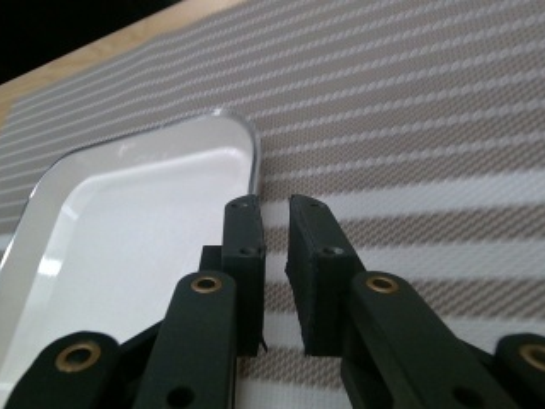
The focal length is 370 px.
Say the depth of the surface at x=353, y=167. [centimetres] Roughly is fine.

about 15 centimetres

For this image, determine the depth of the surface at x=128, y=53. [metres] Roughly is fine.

about 0.28 metres

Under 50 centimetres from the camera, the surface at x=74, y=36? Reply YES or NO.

NO

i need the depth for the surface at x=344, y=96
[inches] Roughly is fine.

about 7 inches

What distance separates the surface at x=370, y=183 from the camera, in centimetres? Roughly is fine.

about 14 centimetres

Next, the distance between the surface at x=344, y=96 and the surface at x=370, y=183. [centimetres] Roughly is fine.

about 5 centimetres

